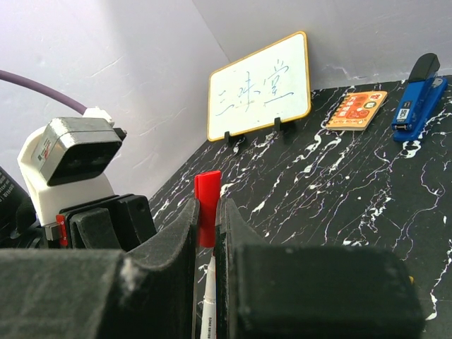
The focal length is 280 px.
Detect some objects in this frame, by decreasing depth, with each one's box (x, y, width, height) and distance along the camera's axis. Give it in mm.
- small whiteboard: [208, 32, 103, 109]; 700 mm
- orange spiral notebook: [326, 91, 62, 40]; 520 mm
- blue stapler: [391, 53, 56, 89]; 418 mm

